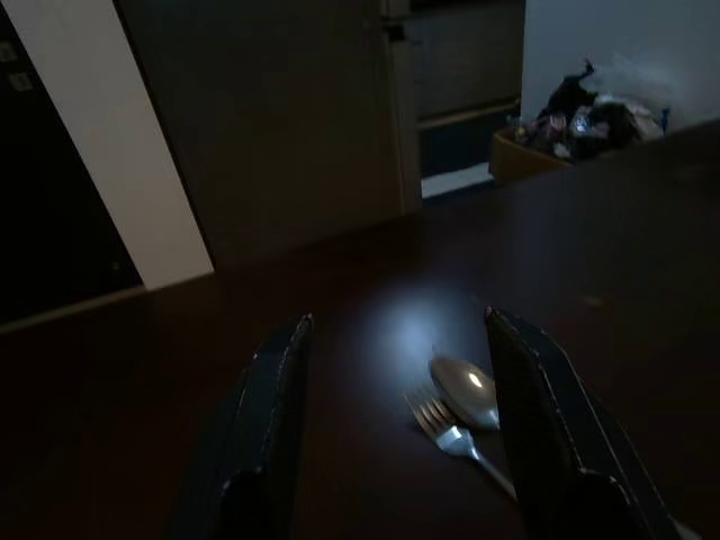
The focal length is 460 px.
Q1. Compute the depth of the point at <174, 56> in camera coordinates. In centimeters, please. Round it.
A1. 84

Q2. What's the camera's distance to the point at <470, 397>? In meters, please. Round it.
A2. 0.31

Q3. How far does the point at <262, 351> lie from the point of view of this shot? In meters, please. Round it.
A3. 0.09

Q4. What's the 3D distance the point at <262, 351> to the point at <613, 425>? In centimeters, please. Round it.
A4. 6

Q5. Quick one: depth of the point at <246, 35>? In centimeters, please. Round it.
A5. 86

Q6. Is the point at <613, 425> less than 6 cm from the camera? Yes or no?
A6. no

